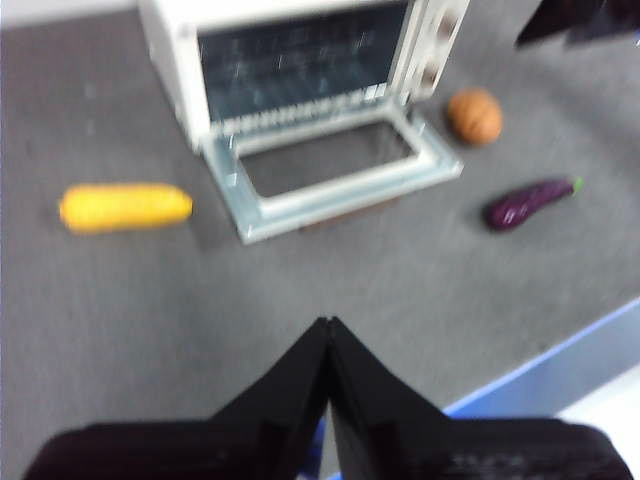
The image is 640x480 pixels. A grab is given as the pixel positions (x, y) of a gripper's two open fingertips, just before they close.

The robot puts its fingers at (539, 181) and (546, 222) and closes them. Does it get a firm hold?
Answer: Yes

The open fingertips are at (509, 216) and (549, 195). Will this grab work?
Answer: No

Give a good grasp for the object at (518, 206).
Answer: [[510, 185], [550, 226]]

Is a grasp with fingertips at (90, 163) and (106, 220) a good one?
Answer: No

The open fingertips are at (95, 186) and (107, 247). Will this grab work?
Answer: Yes

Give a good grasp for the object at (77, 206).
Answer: [[123, 185], [140, 243]]

